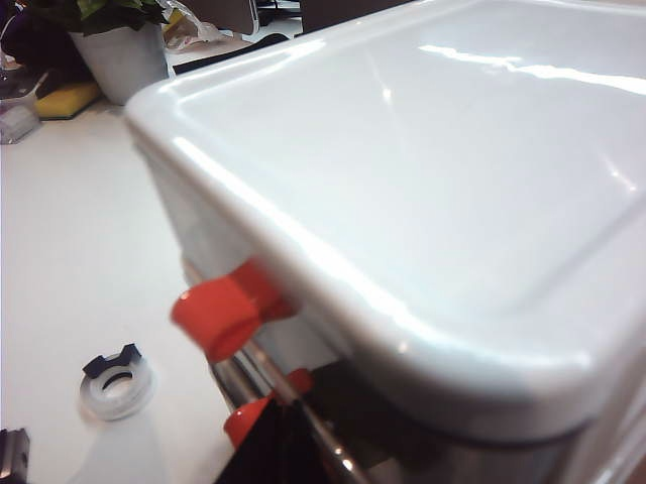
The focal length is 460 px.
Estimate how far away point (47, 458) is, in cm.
31.3
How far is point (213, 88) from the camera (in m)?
0.126
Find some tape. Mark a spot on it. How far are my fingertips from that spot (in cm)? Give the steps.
Where the fingertips would meet: at (285, 419), depth: about 9.6 cm
Tape: at (117, 387), depth: about 35.2 cm
Ahead = object depth - fingertip depth = 35.2 - 9.6 = 25.6 cm
Right of the fingertips: about -15.2 cm
Down from the fingertips: about 7.5 cm
Distance = sqrt(ahead^2 + right^2 + down^2) = sqrt(25.6^2 + (-15.2)^2 + 7.5^2) = 30.7 cm
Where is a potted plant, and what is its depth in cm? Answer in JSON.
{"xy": [122, 55], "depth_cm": 78.4}
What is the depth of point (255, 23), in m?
1.096
